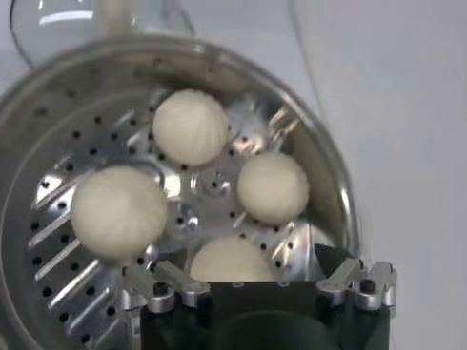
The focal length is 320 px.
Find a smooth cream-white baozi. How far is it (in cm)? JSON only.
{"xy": [118, 204], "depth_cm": 23.4}
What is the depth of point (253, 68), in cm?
30.8
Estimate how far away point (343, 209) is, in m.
0.292
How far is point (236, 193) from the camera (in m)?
0.326
